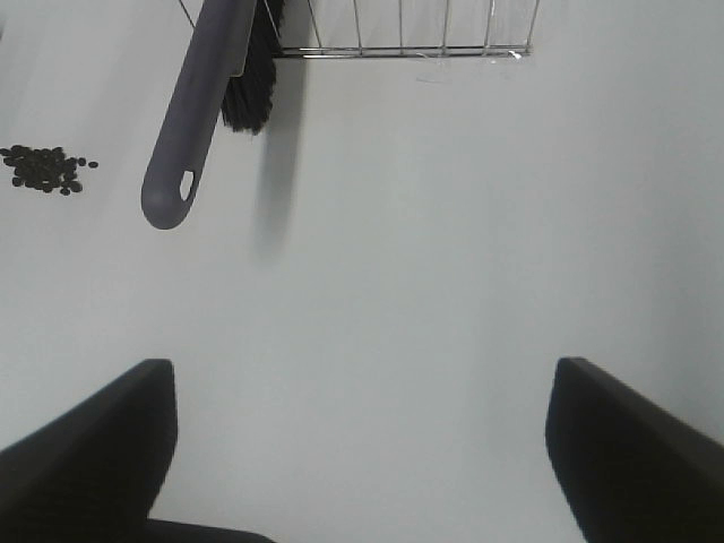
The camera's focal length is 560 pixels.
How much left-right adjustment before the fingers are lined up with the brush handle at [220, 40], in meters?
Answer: Left by 0.093 meters
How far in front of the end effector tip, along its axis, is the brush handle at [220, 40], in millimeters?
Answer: Around 328 millimeters
